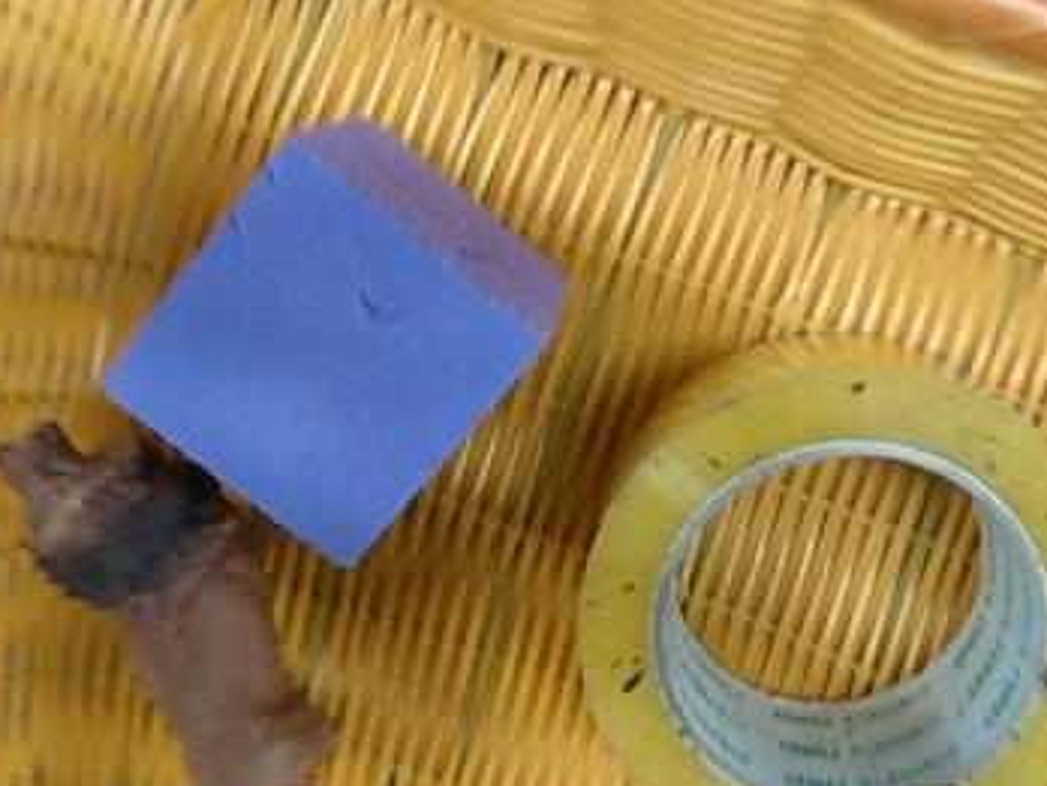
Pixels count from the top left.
<question>Would shifting the tape to the right, in the camera's view, reduce its clearance from the cube at (335,332)?</question>
<answer>no</answer>
<question>If the arms must not cross, with one working from the image's left and the other from its right, which object goes to the right arm, the tape or the cube at (335,332)?</question>
<answer>the tape</answer>
<question>In a top-to-bottom list of what's in the photo, would the tape be placed ahead of the cube at (335,332)?</question>
<answer>no</answer>
